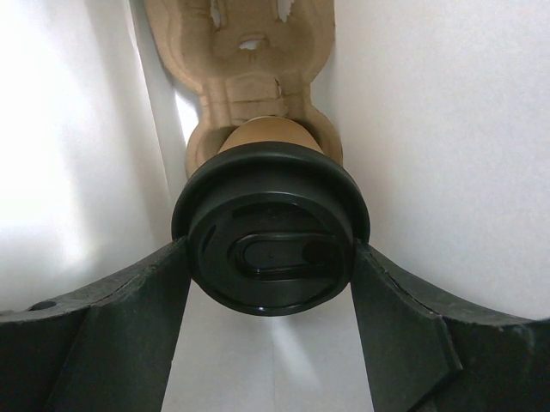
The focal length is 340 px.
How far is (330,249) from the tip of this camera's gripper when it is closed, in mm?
28

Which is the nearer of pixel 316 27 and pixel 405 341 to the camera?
pixel 405 341

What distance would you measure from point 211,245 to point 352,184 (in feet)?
0.20

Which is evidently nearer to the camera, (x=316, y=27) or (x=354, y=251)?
(x=354, y=251)

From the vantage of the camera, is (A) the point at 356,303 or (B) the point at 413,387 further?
(A) the point at 356,303

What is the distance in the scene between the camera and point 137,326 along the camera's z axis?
0.09m

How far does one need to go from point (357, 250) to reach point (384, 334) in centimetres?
4.0

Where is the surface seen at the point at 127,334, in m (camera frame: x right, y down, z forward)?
(-0.041, 0.034, 0.088)

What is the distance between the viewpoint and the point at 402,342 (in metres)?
0.08

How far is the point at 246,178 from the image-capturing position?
0.13m

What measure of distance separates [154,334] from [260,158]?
0.231 feet

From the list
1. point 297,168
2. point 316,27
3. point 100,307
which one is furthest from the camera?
point 316,27

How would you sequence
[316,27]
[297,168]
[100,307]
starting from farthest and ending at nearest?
[316,27], [297,168], [100,307]

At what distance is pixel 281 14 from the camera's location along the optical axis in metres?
0.20

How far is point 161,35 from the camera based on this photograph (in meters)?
0.20

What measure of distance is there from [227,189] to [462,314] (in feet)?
0.29

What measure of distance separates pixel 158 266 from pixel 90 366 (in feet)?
0.13

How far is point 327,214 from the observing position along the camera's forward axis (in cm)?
12.7

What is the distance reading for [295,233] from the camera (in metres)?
0.13

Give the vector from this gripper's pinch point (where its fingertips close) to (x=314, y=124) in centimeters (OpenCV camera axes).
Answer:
(2.7, -7.1, 7.5)

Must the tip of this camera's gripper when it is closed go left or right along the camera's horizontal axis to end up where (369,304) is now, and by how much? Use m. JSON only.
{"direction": "right", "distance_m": 0.035}

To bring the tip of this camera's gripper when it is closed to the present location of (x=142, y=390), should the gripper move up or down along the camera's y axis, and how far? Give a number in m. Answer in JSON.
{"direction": "down", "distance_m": 0.036}

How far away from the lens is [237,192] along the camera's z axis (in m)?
0.12

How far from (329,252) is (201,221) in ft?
0.17

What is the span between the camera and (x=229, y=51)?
20.9 centimetres

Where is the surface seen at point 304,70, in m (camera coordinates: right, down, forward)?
(0.014, -0.084, 0.211)

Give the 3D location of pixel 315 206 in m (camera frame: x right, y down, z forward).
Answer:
(0.013, 0.001, 0.125)
